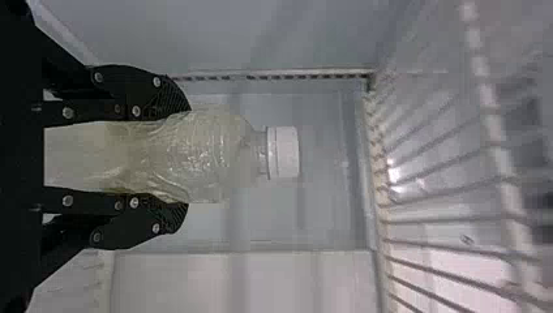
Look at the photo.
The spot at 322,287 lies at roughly 28 cm from the camera.
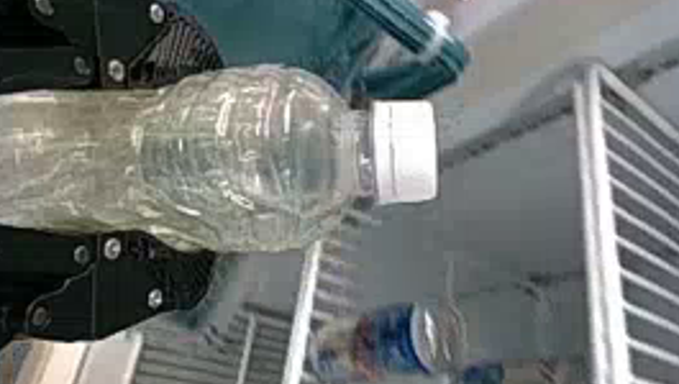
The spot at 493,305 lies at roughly 69 cm from the camera.
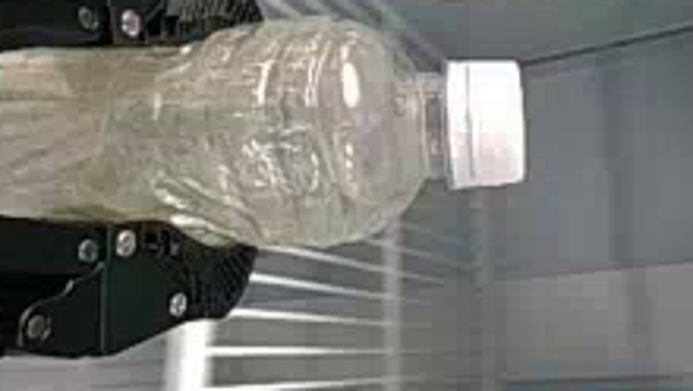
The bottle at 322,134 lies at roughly 15 cm from the camera.
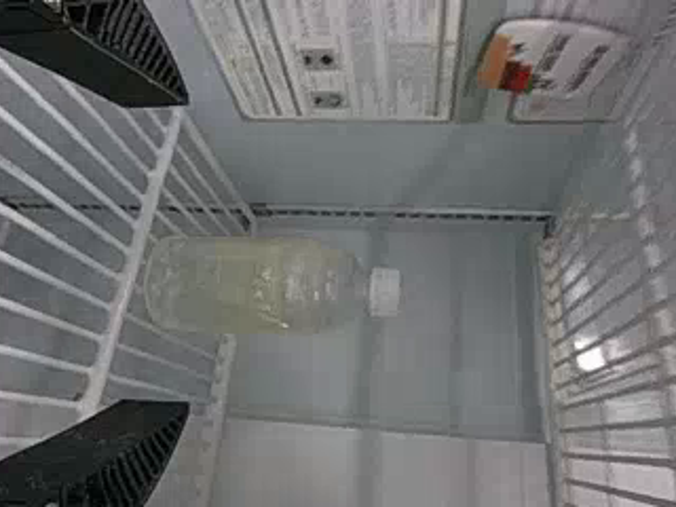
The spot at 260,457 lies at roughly 38 cm from the camera.
